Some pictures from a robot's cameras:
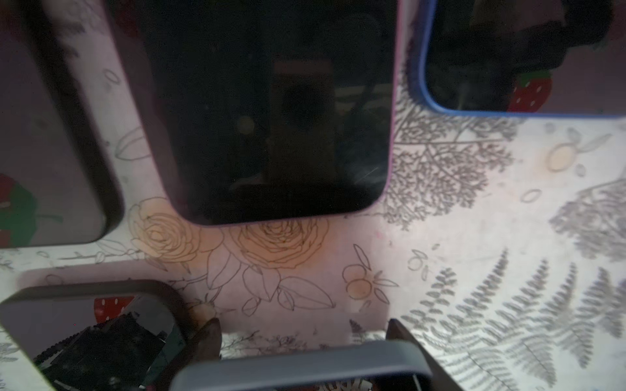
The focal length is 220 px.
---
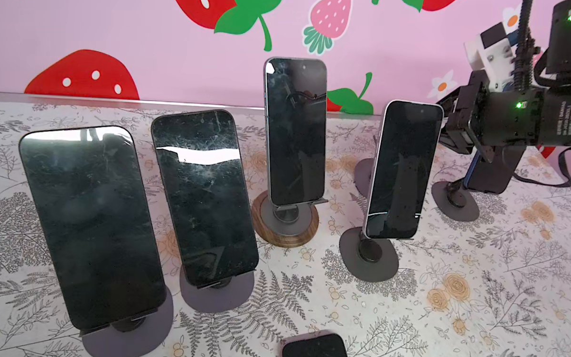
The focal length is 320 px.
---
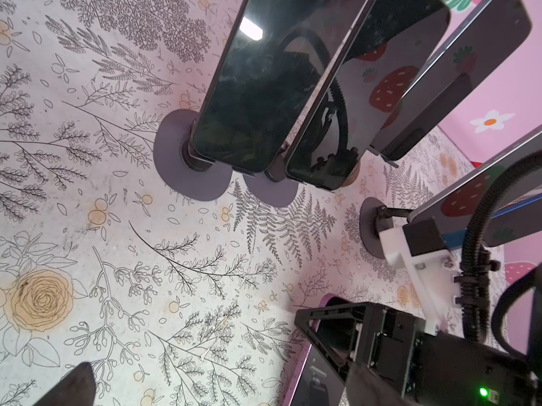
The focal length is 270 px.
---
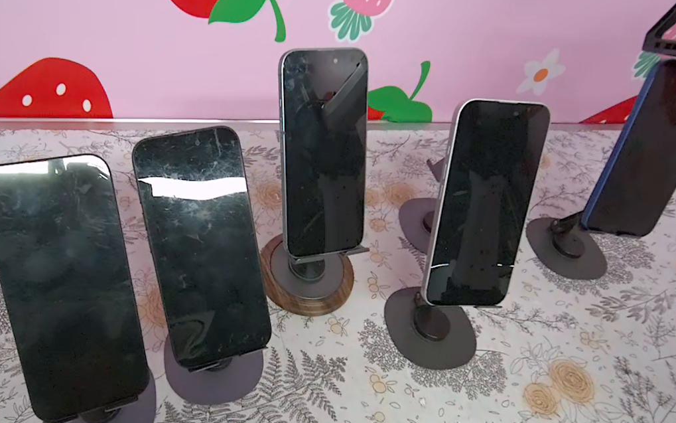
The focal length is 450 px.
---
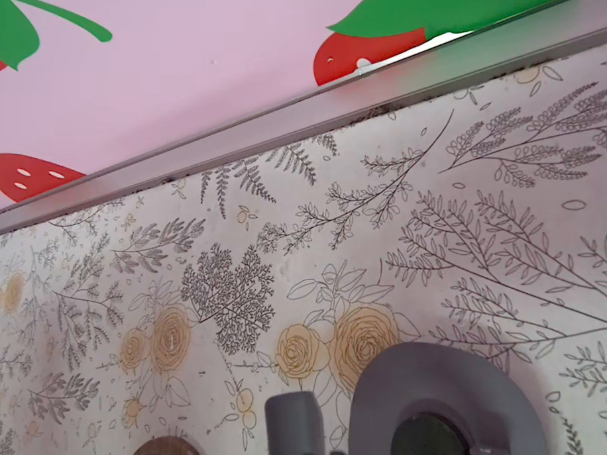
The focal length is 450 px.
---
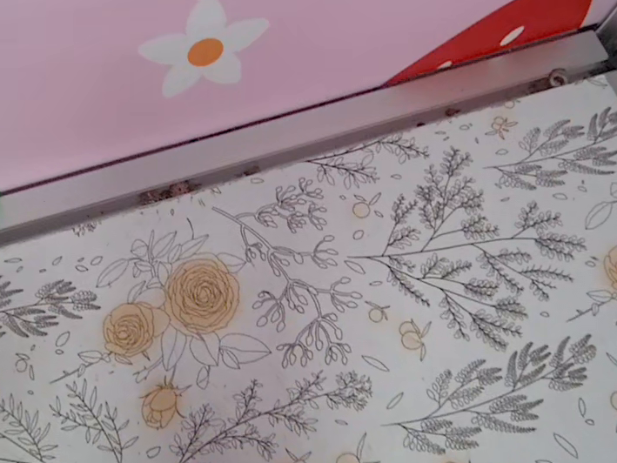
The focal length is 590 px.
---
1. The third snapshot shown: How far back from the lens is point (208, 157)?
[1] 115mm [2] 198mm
[2]
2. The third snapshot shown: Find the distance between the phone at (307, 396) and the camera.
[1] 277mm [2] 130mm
[1]
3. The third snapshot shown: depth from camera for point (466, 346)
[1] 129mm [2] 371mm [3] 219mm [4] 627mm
[3]
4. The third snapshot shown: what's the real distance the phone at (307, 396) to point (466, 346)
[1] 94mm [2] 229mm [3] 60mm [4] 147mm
[4]
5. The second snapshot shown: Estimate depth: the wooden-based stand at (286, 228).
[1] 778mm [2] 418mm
[2]
